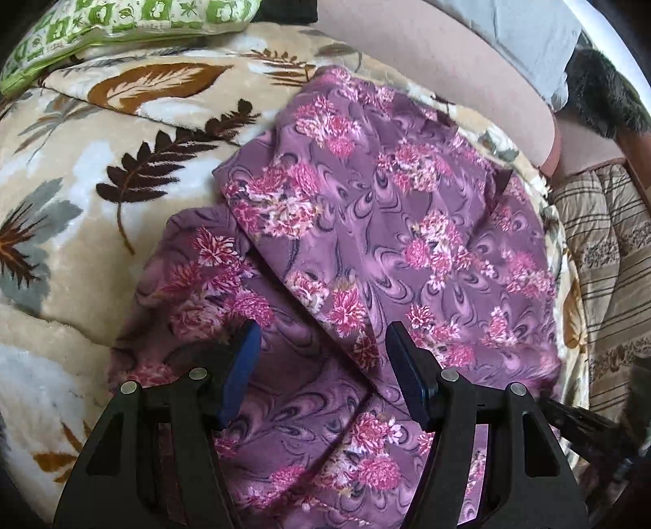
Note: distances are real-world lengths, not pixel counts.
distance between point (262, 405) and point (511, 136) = 621 millimetres
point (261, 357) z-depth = 120 millimetres
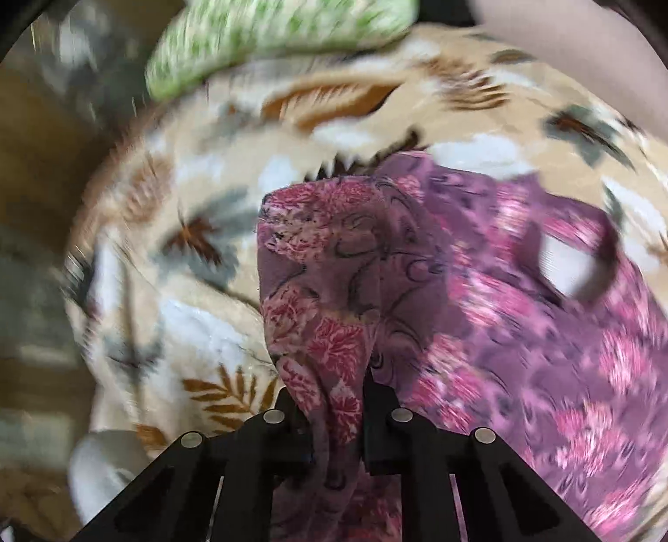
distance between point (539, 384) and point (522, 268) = 85 millimetres
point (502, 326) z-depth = 154 millimetres
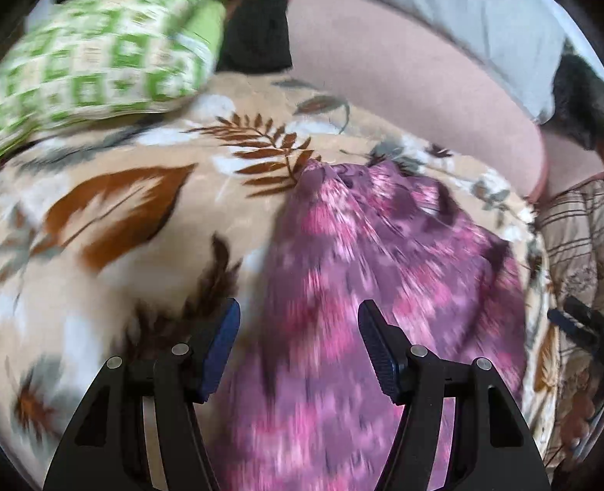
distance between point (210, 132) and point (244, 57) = 128 millimetres
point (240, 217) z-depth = 201 millimetres
